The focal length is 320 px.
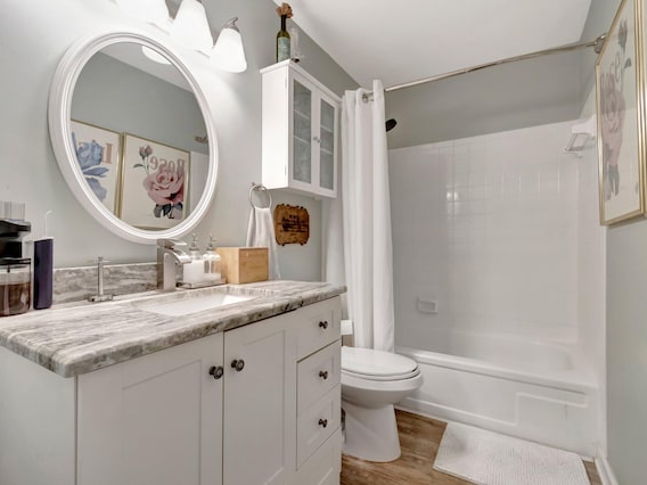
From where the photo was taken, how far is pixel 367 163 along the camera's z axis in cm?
210

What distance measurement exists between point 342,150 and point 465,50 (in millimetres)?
1209

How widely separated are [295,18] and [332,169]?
954mm

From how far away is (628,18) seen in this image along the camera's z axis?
117 cm

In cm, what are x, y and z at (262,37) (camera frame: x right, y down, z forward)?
(-34, -116, 182)

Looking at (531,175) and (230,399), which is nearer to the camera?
(230,399)

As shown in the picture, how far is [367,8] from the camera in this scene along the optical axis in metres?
1.91

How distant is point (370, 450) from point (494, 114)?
8.65 feet

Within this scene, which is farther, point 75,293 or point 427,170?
point 427,170

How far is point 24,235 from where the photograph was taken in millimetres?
885

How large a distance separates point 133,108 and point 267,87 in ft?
2.60

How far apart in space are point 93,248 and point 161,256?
21cm

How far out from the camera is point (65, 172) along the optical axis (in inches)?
39.1

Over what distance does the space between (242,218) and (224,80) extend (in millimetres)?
675

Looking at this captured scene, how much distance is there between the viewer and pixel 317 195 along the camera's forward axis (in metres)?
2.04

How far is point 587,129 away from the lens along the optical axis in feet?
5.84

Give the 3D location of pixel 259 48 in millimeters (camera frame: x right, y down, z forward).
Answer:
(-359, -1083, 1803)

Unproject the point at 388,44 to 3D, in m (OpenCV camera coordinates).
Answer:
(0.46, -1.39, 2.28)

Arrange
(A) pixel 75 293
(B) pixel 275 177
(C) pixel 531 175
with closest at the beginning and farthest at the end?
(A) pixel 75 293 → (B) pixel 275 177 → (C) pixel 531 175

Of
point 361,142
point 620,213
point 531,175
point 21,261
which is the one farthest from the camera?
point 531,175

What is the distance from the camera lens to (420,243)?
2.93 m

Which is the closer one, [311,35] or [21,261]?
[21,261]

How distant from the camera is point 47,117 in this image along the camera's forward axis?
97 cm
